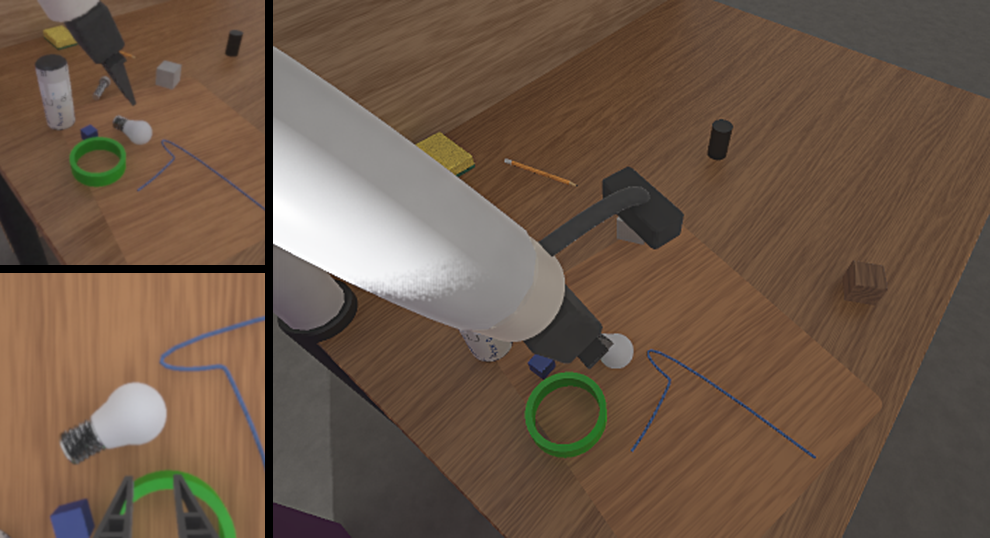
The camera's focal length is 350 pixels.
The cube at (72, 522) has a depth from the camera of 249 mm.
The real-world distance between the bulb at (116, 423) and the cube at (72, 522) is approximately 79 mm.
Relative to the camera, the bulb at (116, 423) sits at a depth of 228 mm.
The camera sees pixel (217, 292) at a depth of 257 mm.
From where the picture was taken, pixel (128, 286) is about 262 mm away.
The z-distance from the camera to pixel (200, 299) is 258 mm.
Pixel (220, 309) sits 257 mm from the camera.
